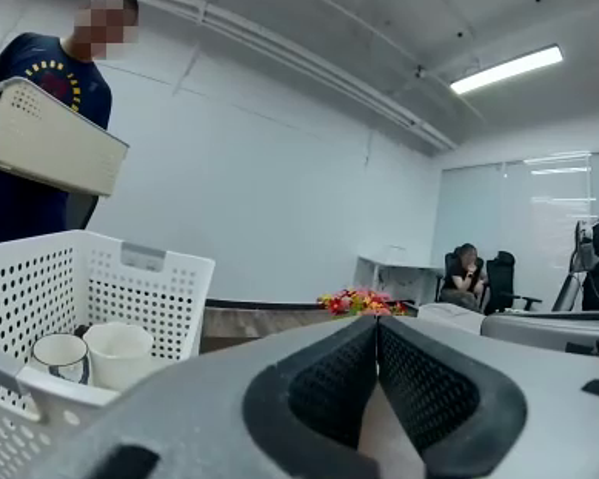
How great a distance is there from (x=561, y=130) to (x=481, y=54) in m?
1.45

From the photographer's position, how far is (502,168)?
86.30 inches

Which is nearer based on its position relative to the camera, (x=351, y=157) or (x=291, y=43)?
(x=291, y=43)

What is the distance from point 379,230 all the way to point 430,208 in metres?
1.04

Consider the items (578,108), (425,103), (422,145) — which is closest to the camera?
(578,108)

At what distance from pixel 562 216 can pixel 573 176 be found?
1.632 feet

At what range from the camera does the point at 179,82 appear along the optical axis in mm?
2158

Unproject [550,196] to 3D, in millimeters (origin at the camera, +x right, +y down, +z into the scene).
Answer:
(2791, -396, 1600)

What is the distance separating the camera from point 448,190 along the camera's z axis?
3037 millimetres

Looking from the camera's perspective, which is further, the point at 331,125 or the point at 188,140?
the point at 331,125

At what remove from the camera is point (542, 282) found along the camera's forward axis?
66.05 inches

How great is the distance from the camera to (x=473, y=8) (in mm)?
1298

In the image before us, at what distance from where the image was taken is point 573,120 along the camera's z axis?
4.002 ft

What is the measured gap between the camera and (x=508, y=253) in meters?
1.92

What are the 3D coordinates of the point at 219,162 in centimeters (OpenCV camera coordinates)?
(-87.1, -78.1, 243.1)

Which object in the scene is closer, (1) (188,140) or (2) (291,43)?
(2) (291,43)

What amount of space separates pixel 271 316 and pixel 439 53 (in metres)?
4.01

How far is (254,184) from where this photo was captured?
2587 millimetres

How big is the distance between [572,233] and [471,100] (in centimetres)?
258.7

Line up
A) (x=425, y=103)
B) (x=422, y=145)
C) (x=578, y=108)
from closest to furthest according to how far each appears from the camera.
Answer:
(x=578, y=108)
(x=425, y=103)
(x=422, y=145)

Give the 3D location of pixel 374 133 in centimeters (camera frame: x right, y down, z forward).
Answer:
(104.2, -155.3, 301.8)

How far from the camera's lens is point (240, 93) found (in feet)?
7.84

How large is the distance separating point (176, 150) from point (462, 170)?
378.1 cm
